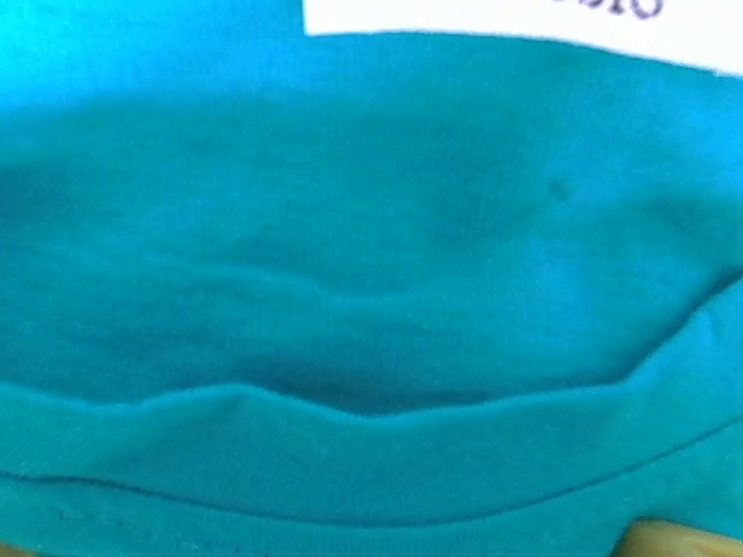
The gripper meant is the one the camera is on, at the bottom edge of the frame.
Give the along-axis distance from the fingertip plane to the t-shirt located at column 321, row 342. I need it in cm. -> Around 0.7 centimeters to go.
